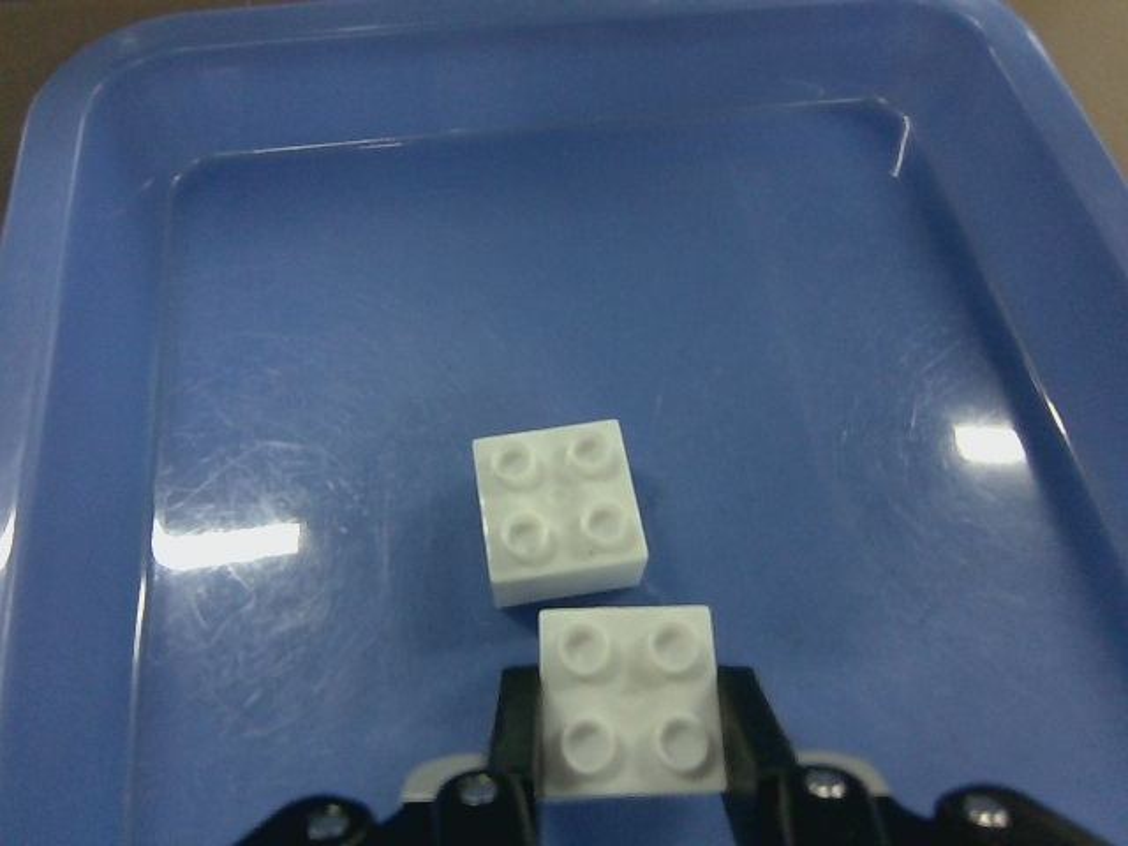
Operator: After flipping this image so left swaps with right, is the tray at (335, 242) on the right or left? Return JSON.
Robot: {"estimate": "right"}
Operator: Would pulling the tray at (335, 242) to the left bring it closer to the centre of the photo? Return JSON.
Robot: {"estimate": "no"}
